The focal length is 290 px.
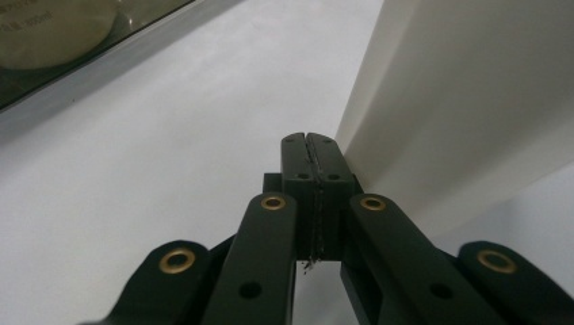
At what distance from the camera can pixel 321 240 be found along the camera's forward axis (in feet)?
0.28

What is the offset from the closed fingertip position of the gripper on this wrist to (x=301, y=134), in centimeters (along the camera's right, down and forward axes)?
(-0.4, -1.4, 1.3)

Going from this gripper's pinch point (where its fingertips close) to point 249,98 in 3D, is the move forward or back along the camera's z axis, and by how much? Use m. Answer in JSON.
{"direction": "forward", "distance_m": 0.047}

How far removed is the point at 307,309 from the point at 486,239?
0.247 ft

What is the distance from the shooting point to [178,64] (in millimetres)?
168

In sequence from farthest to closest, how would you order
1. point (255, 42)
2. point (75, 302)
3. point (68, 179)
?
point (255, 42), point (68, 179), point (75, 302)

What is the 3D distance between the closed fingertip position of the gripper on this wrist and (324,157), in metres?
0.01

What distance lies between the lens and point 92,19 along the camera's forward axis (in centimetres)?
15.2

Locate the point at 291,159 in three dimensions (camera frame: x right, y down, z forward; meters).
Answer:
(0.001, -0.001, 0.096)

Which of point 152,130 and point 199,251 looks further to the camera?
point 152,130

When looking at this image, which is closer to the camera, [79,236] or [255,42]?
[79,236]

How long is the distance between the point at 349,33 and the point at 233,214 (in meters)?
0.13

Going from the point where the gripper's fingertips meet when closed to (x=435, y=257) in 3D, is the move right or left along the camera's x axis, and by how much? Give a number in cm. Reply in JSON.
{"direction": "right", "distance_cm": 2.0}

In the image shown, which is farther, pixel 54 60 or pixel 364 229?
pixel 54 60

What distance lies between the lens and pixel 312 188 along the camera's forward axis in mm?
84

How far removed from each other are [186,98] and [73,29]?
2.55 inches

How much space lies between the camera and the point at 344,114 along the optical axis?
155 mm

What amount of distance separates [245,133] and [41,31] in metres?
0.11

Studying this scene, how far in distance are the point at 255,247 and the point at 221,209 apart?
0.07m

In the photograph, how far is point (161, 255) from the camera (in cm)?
6.2

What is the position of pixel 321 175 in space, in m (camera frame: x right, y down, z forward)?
(0.010, 0.004, 0.087)

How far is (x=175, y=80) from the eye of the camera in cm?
16.3

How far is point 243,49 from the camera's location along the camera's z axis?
0.17 metres

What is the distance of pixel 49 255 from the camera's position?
0.12 meters

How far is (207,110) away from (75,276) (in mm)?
93

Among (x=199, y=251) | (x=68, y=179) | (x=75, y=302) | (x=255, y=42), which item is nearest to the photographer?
(x=199, y=251)

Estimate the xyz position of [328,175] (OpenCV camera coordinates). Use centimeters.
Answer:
(1.2, 0.4, 8.7)
